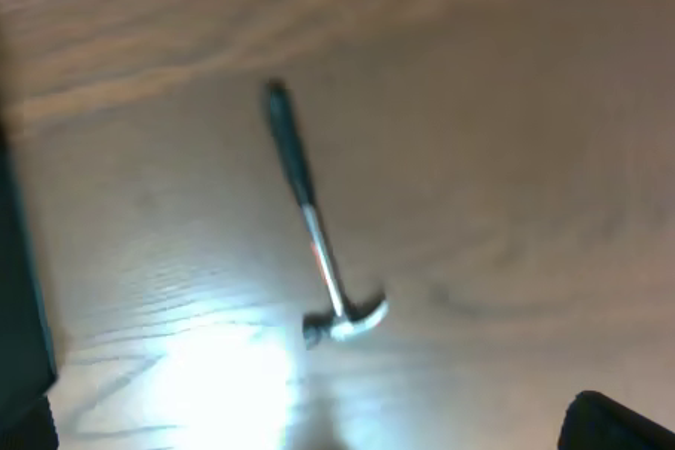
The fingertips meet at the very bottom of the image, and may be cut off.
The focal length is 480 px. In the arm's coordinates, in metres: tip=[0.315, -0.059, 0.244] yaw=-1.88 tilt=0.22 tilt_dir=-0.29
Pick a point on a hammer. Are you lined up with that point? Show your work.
Hammer: pixel (317, 232)
Going straight down, the gripper lands at: (284, 234)
Error right in the image ≈ 0.022 m
Error up in the image ≈ 0.002 m
Image right, in the arm's axes = (cos(yaw), sin(yaw)) = (cos(-1.88), sin(-1.88)) = (-0.304, -0.953)
Image up, in the arm's axes = (-sin(yaw), cos(yaw)) = (0.953, -0.304)
Move = error right × image right + error up × image up = 0.022 × (-0.304, -0.953) + 0.002 × (0.953, -0.304) = (-0.005, -0.022) m
Target = tip + move = (0.315, -0.059) + (-0.005, -0.022) = (0.310, -0.081) m
Distance to move = √((-0.005)² + (-0.022)²) = 0.023 m
Lined up (within 0.02 m)? 0.023 ≥ 0.02, so no
